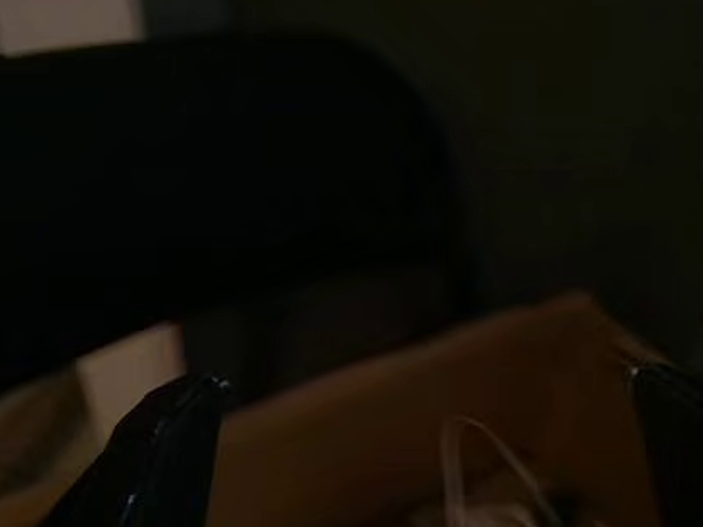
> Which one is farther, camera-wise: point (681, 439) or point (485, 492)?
point (485, 492)
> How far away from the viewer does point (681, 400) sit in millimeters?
approximately 92mm
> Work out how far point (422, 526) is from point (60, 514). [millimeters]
approximately 462mm
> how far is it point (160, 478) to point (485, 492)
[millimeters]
approximately 501mm
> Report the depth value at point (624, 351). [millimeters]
approximately 477mm
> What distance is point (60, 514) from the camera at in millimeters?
approximately 74mm
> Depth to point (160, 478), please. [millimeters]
approximately 79mm
